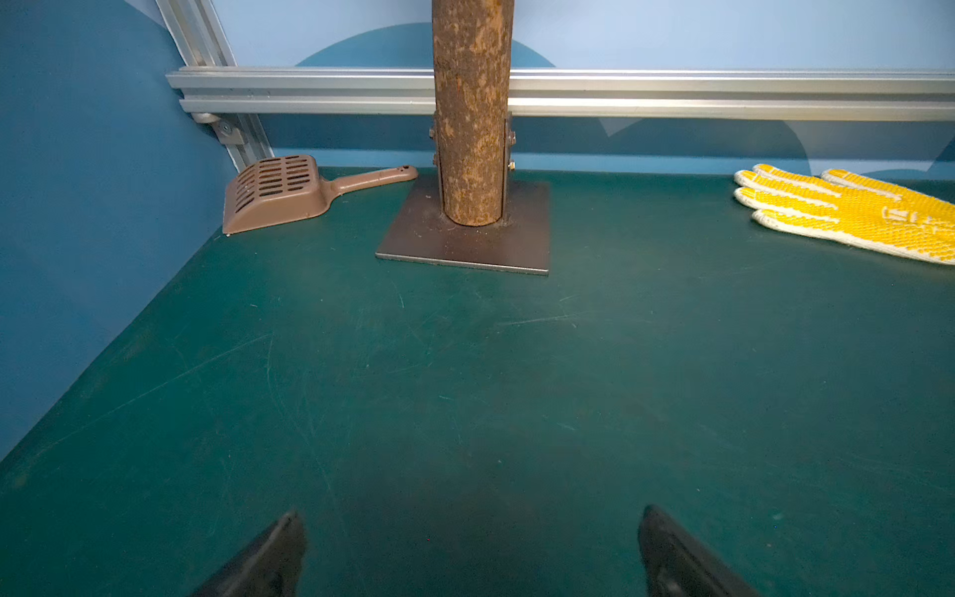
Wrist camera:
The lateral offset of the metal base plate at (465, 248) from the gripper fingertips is 0.6 cm to the left.
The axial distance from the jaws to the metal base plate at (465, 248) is 20.6 cm.
